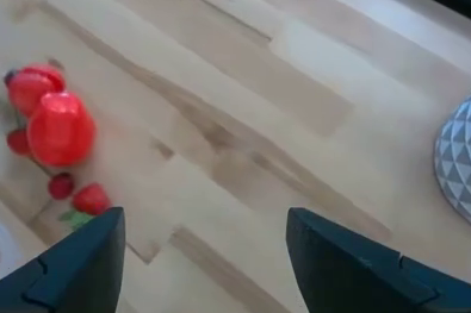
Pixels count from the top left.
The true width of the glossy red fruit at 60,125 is 53 mm.
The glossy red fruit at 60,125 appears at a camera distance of 304 mm.
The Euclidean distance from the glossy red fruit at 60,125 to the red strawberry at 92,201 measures 65 mm.
